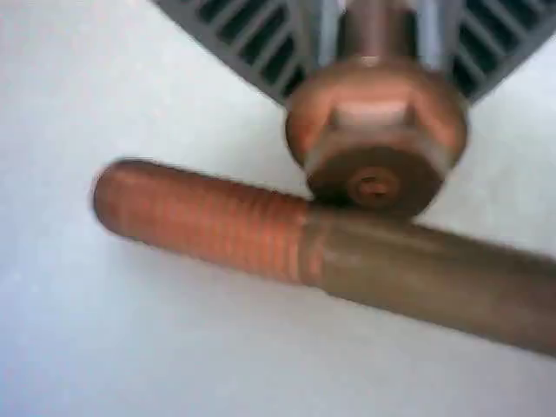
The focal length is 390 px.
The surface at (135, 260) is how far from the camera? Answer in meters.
0.133 m
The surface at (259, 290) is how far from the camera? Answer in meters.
0.134 m
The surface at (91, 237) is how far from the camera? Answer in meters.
0.129 m
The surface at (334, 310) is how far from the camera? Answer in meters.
0.134 m
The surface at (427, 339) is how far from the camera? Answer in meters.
0.136 m
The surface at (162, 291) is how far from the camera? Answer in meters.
0.140 m
